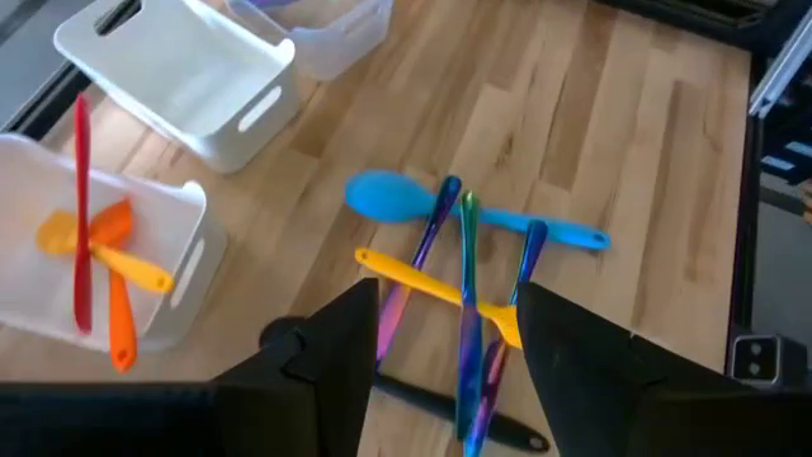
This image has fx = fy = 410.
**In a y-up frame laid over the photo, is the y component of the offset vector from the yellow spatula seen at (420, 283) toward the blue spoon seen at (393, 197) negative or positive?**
Positive

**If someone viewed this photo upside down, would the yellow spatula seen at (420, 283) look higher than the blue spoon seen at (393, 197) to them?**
Yes

